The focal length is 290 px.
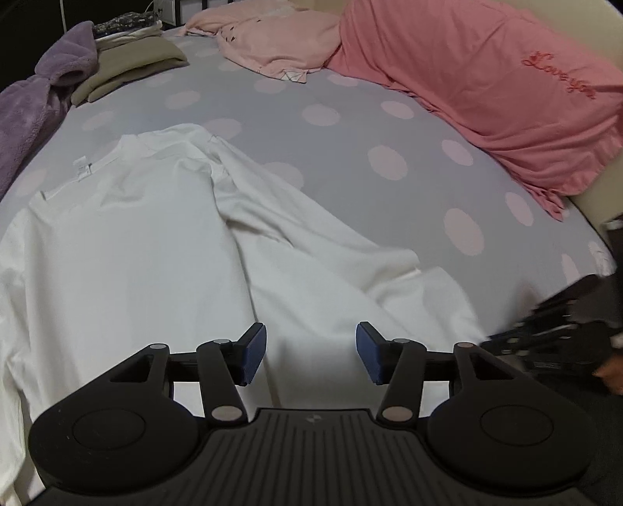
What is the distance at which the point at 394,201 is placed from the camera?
13.38 inches

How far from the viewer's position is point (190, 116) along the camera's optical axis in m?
0.391

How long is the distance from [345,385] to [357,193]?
0.216m

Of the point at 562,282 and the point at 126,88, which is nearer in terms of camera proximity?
the point at 562,282

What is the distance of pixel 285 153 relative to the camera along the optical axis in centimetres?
35.9

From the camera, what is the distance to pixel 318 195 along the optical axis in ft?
1.066

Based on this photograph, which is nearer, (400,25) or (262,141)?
(262,141)

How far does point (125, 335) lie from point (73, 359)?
0.211 feet

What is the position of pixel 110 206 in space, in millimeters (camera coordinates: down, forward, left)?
(-68, 282, 245)

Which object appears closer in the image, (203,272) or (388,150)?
(203,272)

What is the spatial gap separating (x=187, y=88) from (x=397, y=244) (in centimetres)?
47.2

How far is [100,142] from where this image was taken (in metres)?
0.343

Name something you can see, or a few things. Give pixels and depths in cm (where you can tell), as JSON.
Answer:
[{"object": "pale pink garment", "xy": [272, 42], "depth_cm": 50.0}, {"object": "purple fleece", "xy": [34, 101]}, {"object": "white long-sleeved shirt", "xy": [128, 241], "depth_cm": 26.2}]

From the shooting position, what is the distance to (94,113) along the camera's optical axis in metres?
0.387

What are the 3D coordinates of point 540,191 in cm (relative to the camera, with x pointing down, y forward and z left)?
(-13.2, 40.9, -41.3)

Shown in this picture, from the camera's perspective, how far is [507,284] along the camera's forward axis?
30.3 centimetres

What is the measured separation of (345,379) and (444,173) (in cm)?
32.9

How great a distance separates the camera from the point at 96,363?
192 millimetres
